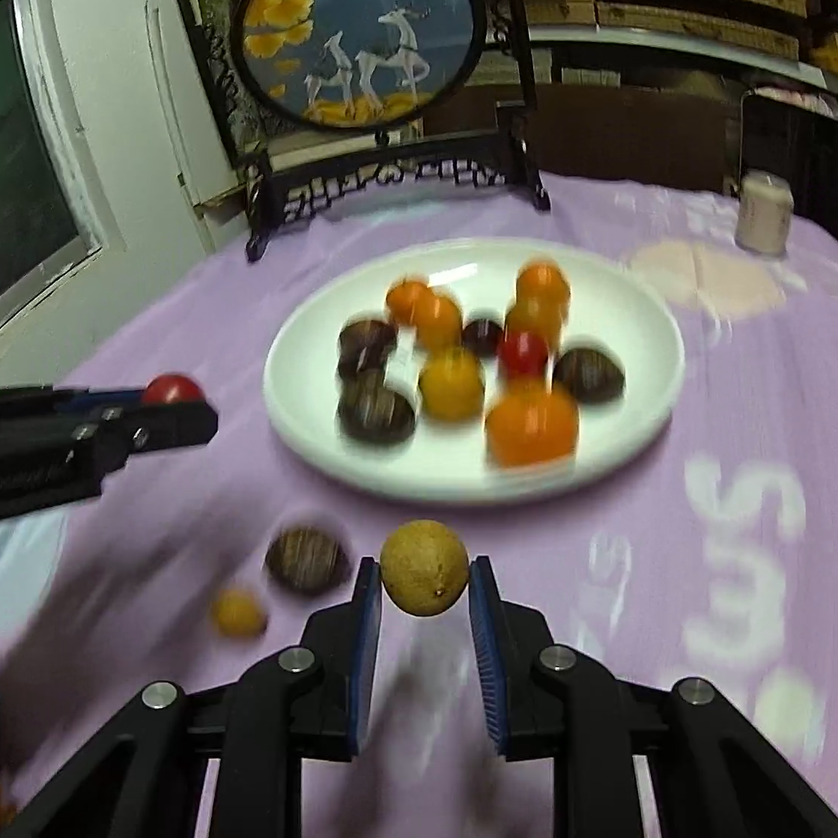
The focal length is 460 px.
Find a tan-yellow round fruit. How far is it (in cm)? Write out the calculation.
Position in the image: (424, 566)
Edge pixels: (424, 520), (424, 617)
Size in pixels = 617 − 520 = 97 px
Real size ≈ 2.6 cm
Depth = focal length × real size ÷ size in pixels = 460 × 2.6 ÷ 97 = 12.3 cm
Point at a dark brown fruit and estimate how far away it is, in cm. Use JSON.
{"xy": [305, 560], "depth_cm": 18.9}
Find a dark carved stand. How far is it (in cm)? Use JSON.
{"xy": [396, 173], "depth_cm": 52.4}
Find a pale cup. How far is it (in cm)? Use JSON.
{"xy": [764, 210], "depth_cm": 33.9}
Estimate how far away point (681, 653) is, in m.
0.152
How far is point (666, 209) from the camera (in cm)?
47.4
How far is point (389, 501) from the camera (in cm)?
23.0
